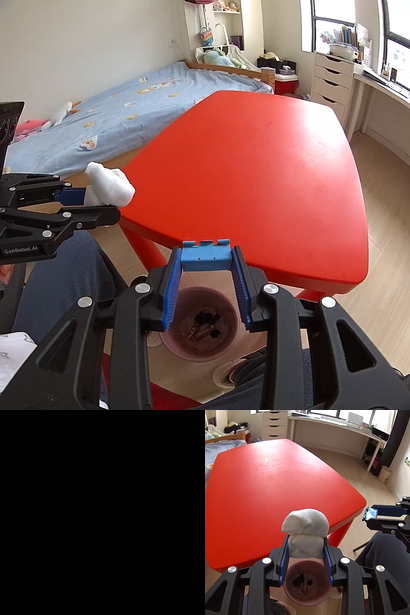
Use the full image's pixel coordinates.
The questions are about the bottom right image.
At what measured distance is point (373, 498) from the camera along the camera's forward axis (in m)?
1.219

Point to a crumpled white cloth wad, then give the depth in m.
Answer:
(305, 531), 0.094 m

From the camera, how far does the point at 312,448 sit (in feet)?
6.333

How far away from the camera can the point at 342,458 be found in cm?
181.5

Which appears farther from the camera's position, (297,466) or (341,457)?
(341,457)

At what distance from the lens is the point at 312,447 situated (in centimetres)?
194.9

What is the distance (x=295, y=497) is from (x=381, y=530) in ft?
0.846

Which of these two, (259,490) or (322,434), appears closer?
(259,490)

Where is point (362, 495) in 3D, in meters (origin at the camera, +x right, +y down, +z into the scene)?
(0.635, -0.193, 1.220)

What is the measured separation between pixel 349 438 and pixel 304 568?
2.152 metres

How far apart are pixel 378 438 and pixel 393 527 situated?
5.757 feet

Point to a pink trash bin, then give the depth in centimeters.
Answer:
[307, 585], 56.5 centimeters

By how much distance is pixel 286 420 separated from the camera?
113.0 cm

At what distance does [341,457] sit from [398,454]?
3.335ft

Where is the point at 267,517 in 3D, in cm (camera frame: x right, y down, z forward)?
(-10.3, 1.3, 28.4)

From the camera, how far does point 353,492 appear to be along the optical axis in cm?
40.0

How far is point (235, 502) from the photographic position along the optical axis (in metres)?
0.299

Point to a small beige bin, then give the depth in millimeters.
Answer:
(385, 473), 1420 millimeters

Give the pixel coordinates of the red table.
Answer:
(270, 487)

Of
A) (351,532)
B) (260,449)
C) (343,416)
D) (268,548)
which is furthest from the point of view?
(343,416)

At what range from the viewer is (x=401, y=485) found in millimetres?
1217
